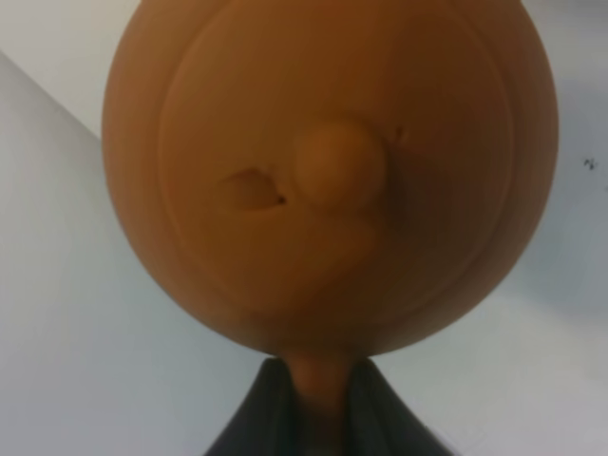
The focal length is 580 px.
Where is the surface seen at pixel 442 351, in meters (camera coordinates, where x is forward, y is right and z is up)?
(0.273, 0.065, -0.059)

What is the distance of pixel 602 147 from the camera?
0.162 meters

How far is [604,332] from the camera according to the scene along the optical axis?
8.10 inches

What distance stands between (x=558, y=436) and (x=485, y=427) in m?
0.039

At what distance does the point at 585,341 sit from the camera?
21.4 centimetres

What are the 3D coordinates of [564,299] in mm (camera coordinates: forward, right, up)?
(207, 93, -26)

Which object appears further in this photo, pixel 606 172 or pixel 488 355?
pixel 488 355

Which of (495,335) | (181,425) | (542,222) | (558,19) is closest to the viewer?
(558,19)

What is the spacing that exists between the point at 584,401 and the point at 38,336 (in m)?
0.273

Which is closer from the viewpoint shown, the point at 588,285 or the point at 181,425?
the point at 588,285

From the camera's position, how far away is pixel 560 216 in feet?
0.606

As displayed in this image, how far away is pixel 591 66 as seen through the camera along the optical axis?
149 mm

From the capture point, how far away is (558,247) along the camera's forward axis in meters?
0.193

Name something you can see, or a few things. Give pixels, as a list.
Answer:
- knobbed lid (337, 166)

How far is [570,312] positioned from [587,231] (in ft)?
0.130

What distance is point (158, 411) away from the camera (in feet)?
1.053

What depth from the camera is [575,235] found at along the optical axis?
18.6 cm
